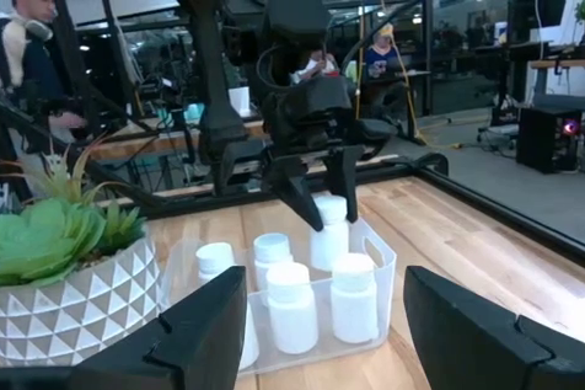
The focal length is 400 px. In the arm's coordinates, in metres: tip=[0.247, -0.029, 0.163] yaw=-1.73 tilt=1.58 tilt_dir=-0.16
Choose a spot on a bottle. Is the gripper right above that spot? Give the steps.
Bottle: pixel (291, 295)
Spot straight below the gripper: below the image
Gap right in the image ≈ -0.031 m
Gap up in the image ≈ 0.175 m
Image right, in the arm's axes = (cos(yaw), sin(yaw)) = (cos(-1.73), sin(-1.73)) = (-0.159, -0.987)
Image up, in the arm's axes = (-sin(yaw), cos(yaw)) = (0.987, -0.159)
Move = gap right * image right + gap up * image up = -0.031 * (-0.159, -0.987) + 0.175 * (0.987, -0.159) = (0.178, 0.003) m
Goal = tip + move = (0.247, -0.029) + (0.178, 0.003) = (0.425, -0.026) m
Distance to move = sqrt(0.178^2 + 0.003^2) = 0.178 m
Lined up (within 0.02 m)? 0.178 >= 0.02, so no
